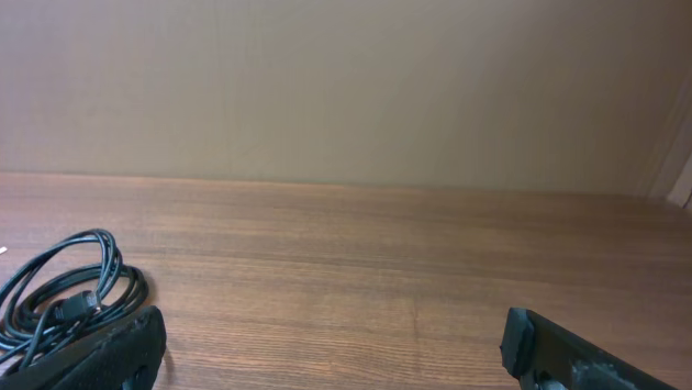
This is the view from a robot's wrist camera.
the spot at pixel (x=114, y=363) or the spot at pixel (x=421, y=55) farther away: The spot at pixel (x=421, y=55)
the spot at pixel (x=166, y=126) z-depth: 61.0 cm
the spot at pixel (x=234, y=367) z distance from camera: 29.4 cm
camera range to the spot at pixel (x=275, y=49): 55.0 cm
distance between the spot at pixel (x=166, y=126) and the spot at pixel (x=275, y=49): 23.6 cm
